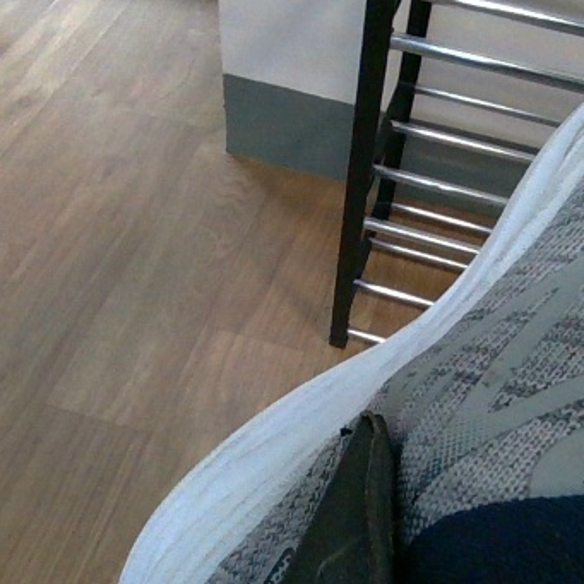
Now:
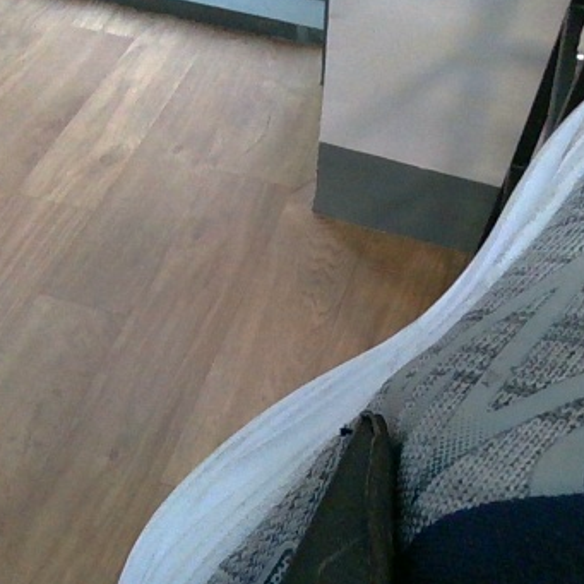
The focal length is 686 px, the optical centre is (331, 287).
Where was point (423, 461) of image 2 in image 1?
on the gripper
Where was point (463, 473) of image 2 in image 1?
on the gripper
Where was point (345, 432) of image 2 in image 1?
on the gripper
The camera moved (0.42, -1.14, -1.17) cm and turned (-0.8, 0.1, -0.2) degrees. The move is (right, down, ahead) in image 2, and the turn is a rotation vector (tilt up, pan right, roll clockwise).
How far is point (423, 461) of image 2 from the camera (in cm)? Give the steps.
Same point in image 1: it moves with the camera, so can't triangulate
Depth ≈ 8.3 cm
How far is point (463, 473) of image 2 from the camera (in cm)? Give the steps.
Same point in image 1: it moves with the camera, so can't triangulate
Depth ≈ 7.4 cm
